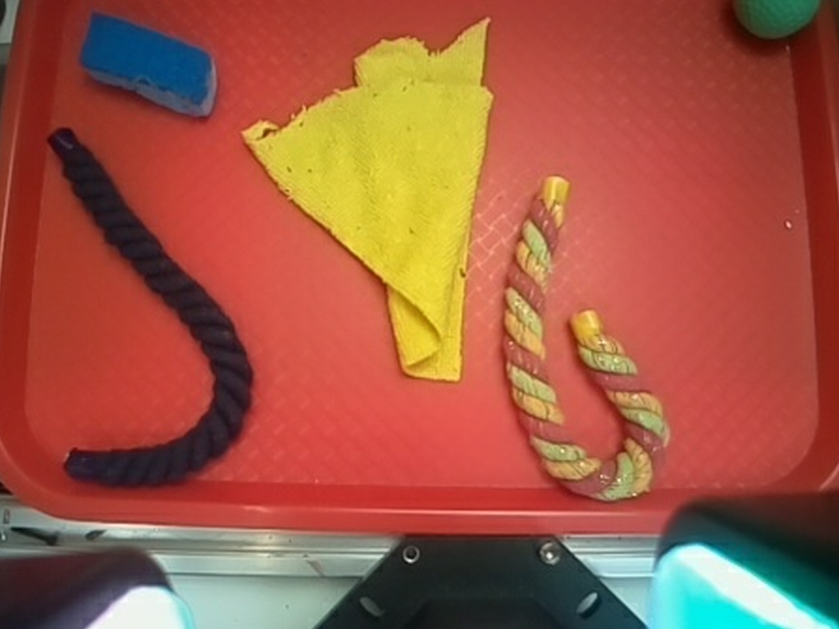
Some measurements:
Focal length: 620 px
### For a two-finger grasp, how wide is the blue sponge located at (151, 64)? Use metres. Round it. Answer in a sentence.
The blue sponge located at (151, 64) is roughly 0.03 m across.

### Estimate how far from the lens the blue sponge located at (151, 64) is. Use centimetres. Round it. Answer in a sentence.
The blue sponge located at (151, 64) sits 28 cm from the camera.

